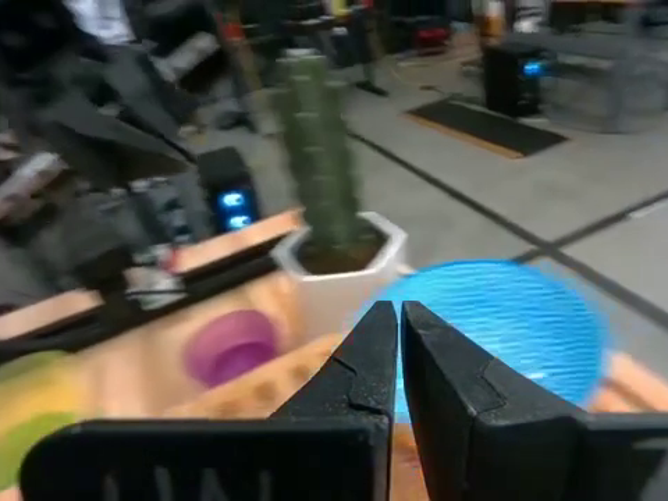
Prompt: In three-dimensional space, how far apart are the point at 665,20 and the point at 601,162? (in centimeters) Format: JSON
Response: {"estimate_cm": 142.0}

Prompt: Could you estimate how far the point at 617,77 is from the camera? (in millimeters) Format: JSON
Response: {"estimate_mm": 2904}

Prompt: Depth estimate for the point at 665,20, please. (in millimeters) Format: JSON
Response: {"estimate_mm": 3018}

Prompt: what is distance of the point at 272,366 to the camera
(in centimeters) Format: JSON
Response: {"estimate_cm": 34.5}

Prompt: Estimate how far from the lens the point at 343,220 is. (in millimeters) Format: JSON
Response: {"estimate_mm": 478}

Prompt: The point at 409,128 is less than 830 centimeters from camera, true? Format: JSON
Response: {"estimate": true}

